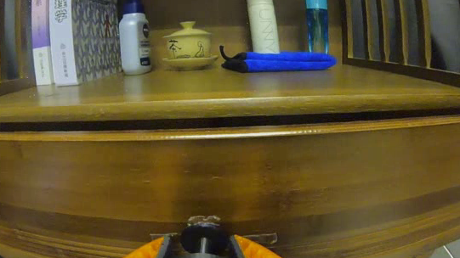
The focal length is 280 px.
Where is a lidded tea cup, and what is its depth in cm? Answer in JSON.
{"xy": [189, 44], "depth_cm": 37.8}
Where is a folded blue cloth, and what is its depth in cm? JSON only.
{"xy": [280, 61], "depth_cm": 33.6}
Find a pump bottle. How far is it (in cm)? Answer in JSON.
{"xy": [261, 15], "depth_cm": 39.5}
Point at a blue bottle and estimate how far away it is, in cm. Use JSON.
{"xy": [317, 23], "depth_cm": 38.3}
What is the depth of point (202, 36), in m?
0.38
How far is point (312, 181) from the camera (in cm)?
13.7
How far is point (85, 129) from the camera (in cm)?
19.4
